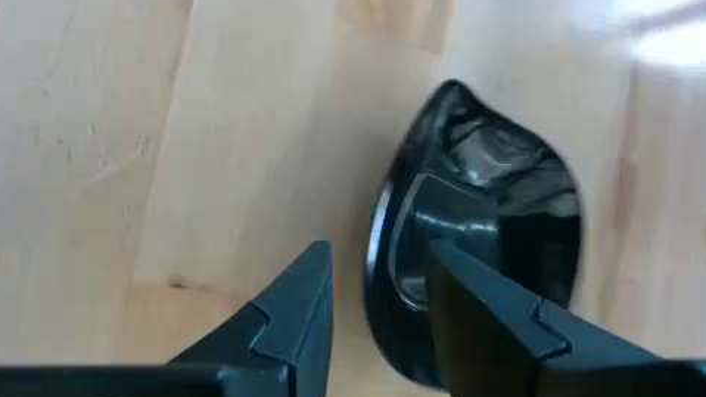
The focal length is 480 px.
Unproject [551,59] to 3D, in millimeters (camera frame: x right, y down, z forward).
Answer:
(80, -56, 193)

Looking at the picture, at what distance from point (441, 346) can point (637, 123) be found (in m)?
0.17

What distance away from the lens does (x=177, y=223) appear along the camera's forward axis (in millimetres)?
137

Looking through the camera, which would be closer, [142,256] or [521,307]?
[521,307]

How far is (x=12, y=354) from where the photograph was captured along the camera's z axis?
121 millimetres

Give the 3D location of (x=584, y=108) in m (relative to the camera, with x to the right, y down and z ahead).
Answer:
(0.097, -0.038, 0.201)

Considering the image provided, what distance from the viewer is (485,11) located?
17.9 cm

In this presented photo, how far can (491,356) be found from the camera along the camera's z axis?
0.07 m

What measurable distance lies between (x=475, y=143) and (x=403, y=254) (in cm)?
4.3

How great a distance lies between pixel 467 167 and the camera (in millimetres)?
155

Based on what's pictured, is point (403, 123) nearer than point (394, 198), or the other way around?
point (394, 198)

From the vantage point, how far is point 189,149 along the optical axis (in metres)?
0.14

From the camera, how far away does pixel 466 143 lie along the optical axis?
153 mm

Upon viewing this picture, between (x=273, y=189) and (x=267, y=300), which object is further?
(x=273, y=189)

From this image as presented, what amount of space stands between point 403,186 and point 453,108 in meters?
0.03

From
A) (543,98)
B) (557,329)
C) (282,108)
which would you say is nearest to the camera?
(557,329)

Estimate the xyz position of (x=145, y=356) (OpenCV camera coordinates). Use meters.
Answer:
(-0.058, 0.044, 0.134)

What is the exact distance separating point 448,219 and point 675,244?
0.467 feet

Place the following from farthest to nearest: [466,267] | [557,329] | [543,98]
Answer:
1. [543,98]
2. [466,267]
3. [557,329]

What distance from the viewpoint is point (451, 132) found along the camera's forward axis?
0.15 metres

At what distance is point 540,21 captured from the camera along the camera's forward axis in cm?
19.0

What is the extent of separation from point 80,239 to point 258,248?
0.160ft

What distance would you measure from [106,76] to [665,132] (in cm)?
23.2
